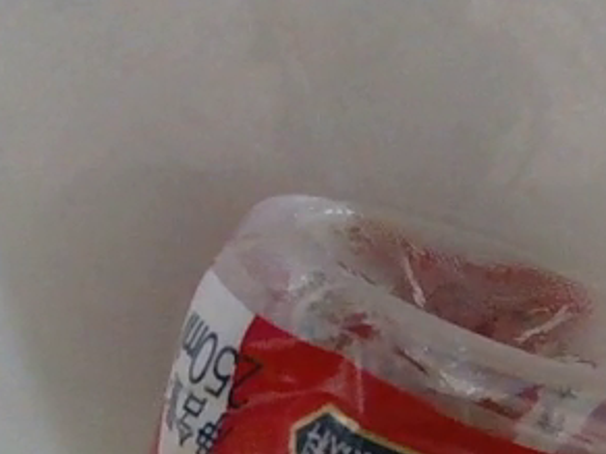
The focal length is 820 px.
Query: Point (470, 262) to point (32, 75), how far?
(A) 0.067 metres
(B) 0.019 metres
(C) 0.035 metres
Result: (A)
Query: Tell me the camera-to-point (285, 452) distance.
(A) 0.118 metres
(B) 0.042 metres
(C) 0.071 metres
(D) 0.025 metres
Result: (C)
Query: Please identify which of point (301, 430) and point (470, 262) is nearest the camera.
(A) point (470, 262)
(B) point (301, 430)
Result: (B)
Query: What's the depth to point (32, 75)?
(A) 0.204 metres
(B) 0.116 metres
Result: (B)
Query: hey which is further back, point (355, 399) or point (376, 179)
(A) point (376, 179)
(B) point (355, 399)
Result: (A)
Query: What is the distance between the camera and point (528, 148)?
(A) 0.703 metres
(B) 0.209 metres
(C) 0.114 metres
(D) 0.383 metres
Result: (C)
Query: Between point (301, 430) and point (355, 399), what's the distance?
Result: 0.006 metres
